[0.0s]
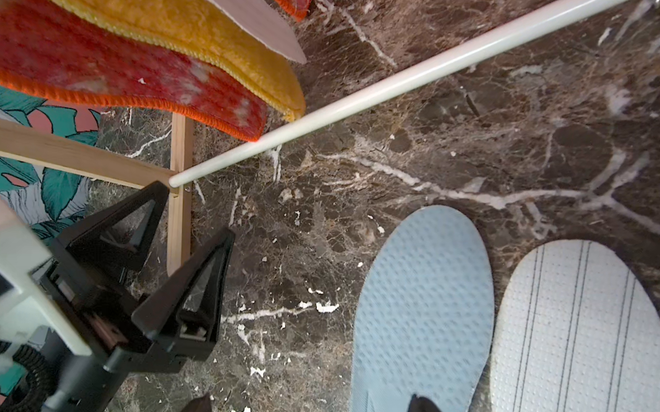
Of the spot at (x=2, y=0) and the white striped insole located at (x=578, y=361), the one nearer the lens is the spot at (x=2, y=0).
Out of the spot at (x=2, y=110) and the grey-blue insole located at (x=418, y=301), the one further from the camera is the spot at (x=2, y=110).
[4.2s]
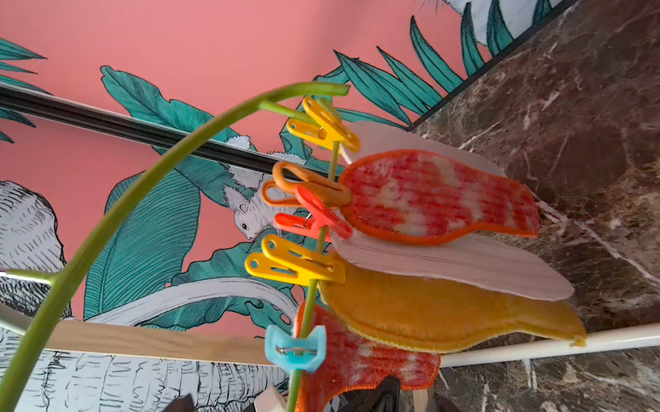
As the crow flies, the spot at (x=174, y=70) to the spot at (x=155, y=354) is 452 mm.
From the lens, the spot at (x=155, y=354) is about 315 mm away.
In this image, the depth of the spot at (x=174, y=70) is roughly 565 mm.
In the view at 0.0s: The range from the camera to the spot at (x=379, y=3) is 277 mm.
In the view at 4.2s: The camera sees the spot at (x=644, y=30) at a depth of 305 mm.
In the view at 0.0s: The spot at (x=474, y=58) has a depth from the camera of 207 mm.
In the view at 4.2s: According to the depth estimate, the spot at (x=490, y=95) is 446 mm from the camera.
